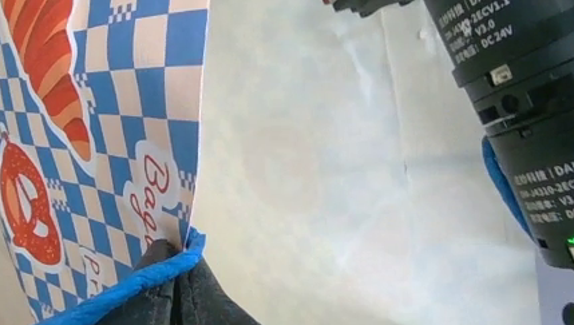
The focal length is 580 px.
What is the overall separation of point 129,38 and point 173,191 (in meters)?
0.039

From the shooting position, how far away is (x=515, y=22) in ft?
0.589

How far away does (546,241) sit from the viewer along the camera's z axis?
19.6 centimetres

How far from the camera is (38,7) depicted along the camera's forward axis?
0.159m

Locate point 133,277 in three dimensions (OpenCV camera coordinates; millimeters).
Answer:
(-29, 22, 106)

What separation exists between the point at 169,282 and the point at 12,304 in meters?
0.287

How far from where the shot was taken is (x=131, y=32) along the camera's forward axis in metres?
0.137

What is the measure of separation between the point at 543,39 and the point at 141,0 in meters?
0.113

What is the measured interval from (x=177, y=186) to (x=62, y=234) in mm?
69

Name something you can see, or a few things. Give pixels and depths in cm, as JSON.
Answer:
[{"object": "blue strip", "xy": [90, 310], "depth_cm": 8.9}]

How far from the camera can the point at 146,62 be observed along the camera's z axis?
0.445ft

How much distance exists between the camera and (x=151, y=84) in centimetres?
13.6

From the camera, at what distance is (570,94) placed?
17.7cm

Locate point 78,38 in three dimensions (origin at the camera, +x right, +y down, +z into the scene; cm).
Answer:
(-5.6, -3.4, 15.0)

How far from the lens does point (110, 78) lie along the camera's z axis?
0.475 feet
